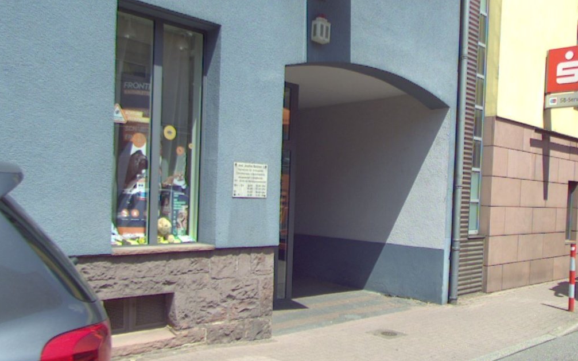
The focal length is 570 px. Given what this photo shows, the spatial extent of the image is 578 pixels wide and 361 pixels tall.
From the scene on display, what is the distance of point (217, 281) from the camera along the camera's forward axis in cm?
571

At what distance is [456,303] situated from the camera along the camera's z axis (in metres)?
8.50

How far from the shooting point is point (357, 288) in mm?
9651

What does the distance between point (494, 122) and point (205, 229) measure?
19.6 ft

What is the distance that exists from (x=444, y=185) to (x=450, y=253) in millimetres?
1006

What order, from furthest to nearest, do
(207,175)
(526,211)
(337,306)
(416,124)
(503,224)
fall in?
1. (526,211)
2. (503,224)
3. (416,124)
4. (337,306)
5. (207,175)

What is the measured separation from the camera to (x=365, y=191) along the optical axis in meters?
9.80

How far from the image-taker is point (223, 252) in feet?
19.0

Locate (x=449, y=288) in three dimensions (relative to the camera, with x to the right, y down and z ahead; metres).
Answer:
(2.48, 1.60, 8.60)

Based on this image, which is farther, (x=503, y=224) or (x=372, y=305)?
(x=503, y=224)

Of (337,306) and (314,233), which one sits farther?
(314,233)

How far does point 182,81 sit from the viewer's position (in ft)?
20.0

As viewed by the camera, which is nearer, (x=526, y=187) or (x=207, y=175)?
(x=207, y=175)

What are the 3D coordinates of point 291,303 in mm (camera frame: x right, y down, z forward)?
(43, 1686, 8059)

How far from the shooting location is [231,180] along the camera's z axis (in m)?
5.81

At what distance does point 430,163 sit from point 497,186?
1678 mm

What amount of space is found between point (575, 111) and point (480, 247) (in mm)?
4536

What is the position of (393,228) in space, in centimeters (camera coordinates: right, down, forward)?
(173, 76, 930)

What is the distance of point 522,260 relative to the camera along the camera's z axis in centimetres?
1041

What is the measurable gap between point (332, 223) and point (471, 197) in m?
2.53

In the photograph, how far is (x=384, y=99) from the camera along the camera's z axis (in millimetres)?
9499

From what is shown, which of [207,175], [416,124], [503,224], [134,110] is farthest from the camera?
[503,224]

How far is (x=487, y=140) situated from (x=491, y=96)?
28.6 inches
